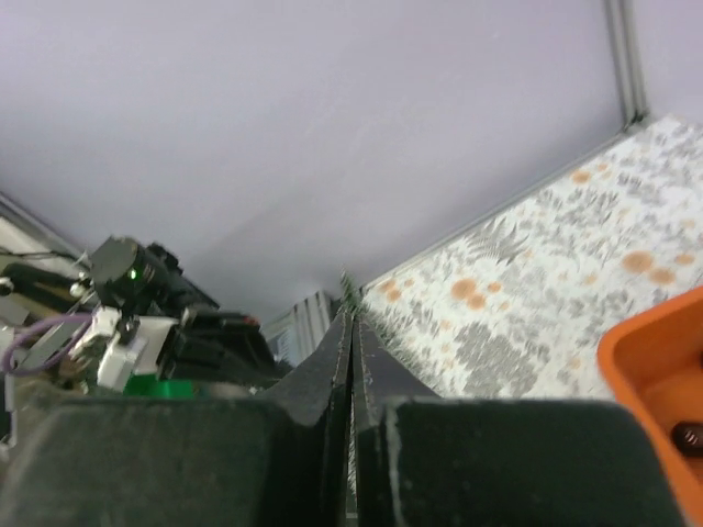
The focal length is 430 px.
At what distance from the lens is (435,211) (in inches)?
35.37

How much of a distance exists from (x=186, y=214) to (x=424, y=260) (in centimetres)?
46.4

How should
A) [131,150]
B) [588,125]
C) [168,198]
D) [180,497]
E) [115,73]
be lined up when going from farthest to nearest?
[588,125] > [168,198] > [131,150] > [115,73] > [180,497]

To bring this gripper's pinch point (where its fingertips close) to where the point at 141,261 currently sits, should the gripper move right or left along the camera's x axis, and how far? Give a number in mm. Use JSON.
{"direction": "left", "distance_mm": 213}

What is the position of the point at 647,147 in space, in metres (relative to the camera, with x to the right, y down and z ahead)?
(0.513, -0.212, 0.747)

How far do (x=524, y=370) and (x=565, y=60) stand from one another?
0.550 m

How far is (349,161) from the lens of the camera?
79.7 centimetres

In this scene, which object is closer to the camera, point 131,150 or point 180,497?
point 180,497

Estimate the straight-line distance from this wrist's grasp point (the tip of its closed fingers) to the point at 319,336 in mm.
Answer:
739

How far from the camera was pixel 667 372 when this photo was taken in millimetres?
498

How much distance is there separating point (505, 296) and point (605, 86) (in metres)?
0.459

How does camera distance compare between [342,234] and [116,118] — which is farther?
[342,234]

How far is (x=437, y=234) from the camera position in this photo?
3.072ft

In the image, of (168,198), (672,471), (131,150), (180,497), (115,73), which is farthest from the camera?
(168,198)

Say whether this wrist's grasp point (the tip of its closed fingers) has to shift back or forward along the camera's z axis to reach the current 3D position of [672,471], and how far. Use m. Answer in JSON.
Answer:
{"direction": "forward", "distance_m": 0.220}

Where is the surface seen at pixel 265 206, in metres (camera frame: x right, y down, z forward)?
(-0.172, -0.117, 0.819)

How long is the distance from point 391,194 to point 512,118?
267 mm

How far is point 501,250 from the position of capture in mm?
772

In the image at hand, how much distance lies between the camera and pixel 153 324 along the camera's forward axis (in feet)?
1.318

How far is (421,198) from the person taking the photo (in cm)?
87.3

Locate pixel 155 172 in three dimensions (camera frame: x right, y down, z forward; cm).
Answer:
(-34.6, -16.5, 73.8)

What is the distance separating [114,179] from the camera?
0.731 meters

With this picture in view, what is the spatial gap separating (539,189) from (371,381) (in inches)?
32.97

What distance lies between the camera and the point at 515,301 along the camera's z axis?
0.690 meters

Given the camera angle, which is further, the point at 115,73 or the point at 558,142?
the point at 558,142

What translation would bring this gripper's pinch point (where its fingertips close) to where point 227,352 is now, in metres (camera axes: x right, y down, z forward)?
(-0.125, 0.064, 0.276)

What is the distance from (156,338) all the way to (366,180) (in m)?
0.524
